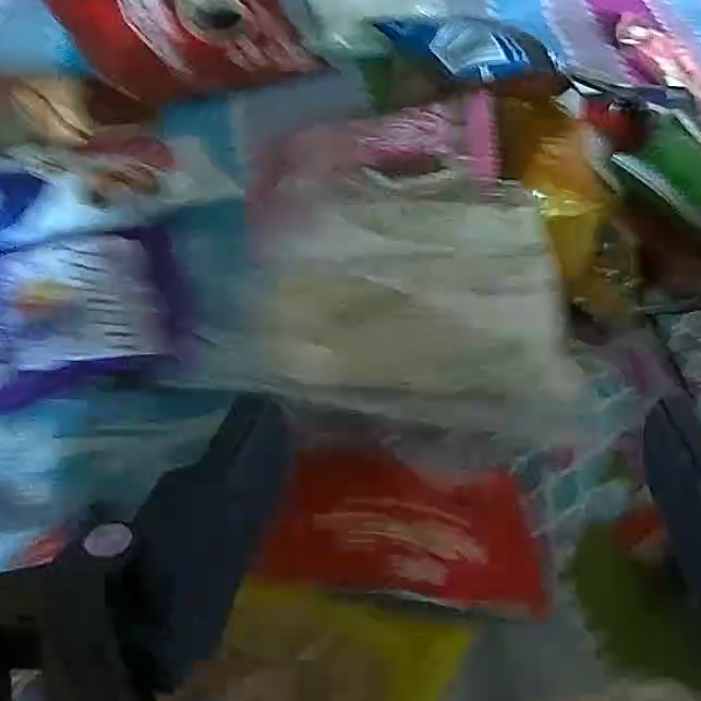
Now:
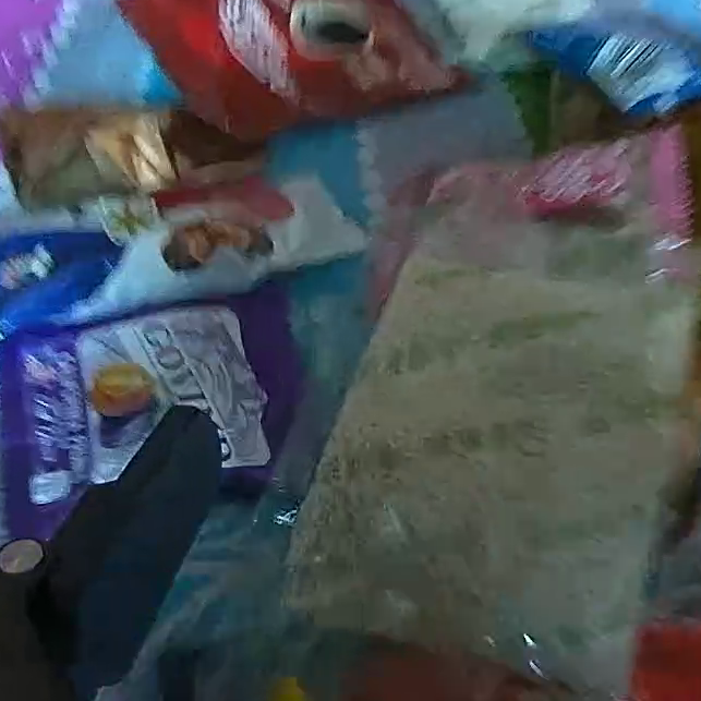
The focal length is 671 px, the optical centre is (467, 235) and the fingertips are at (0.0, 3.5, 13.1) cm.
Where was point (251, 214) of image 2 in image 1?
[145, 163]
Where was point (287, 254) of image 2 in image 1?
[175, 196]
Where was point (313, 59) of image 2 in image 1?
[202, 42]
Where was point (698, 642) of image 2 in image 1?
[487, 489]
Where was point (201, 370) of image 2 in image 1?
[109, 283]
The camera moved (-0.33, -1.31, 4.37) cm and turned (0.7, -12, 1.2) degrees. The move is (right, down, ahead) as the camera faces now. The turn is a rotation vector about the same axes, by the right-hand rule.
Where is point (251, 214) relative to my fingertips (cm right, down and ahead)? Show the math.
Same point in image 1: (145, 163)
Lens distortion: too large to triangulate
Depth by eye ≈ 16.7 cm
Right of the camera ≈ -5.6 cm
Down from the camera ≈ -0.5 cm
From the fingertips = (right, down, depth) - fingertips = (-5.6, -0.5, 16.7) - (0.0, 3.5, 13.1) = (-5.6, -4.0, 3.6) cm
Between the fingers? no
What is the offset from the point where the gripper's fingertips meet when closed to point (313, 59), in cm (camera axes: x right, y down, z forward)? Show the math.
Same point in image 1: (202, 42)
Lens distortion: too large to triangulate
Depth by eye ≈ 22.4 cm
Right of the camera ≈ -5.4 cm
Down from the camera ≈ -6.1 cm
From the fingertips = (right, down, depth) - fingertips = (-5.4, -6.1, 22.4) - (0.0, 3.5, 13.1) = (-5.4, -9.6, 9.3) cm
Between the fingers? no
